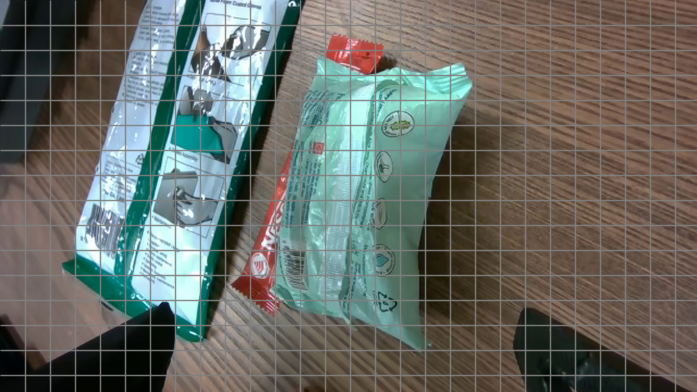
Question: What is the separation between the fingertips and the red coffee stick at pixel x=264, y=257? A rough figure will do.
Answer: 11 centimetres

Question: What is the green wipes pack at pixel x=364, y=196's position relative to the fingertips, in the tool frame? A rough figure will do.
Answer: 1 centimetre right, 1 centimetre up, 6 centimetres forward

